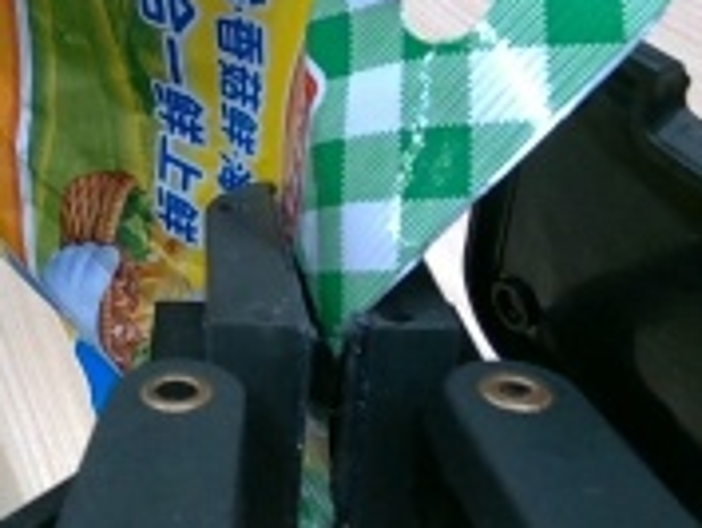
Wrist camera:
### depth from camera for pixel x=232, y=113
0.102 meters

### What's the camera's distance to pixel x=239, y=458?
0.063 meters

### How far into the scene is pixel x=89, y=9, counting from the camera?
0.111 meters

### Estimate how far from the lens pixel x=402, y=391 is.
0.082 meters

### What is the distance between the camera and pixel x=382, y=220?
0.080 meters

